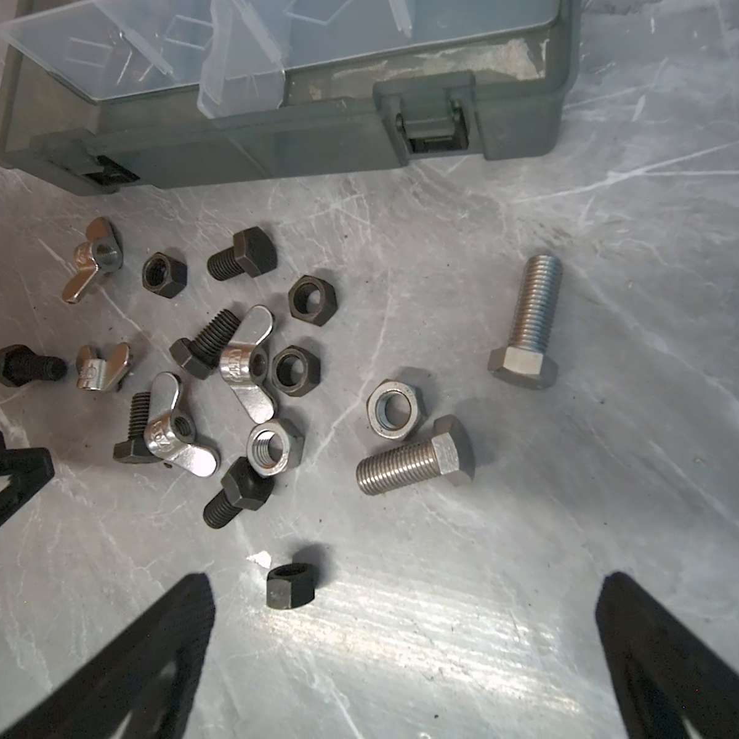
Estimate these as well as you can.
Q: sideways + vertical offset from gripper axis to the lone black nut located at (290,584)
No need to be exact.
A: 0.05 meters left, 0.07 meters down
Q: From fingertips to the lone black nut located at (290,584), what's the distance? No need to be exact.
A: 0.10 meters
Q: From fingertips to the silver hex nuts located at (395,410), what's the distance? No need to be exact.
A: 0.10 meters
